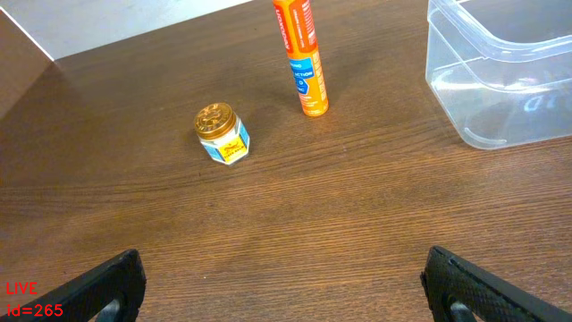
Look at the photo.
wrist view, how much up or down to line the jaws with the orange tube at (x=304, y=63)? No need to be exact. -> Up by 4 cm.
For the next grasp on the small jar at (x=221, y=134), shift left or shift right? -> Left.
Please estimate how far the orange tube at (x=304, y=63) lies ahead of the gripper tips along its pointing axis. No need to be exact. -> 20 cm.
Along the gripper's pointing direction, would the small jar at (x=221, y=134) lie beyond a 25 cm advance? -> Nope.
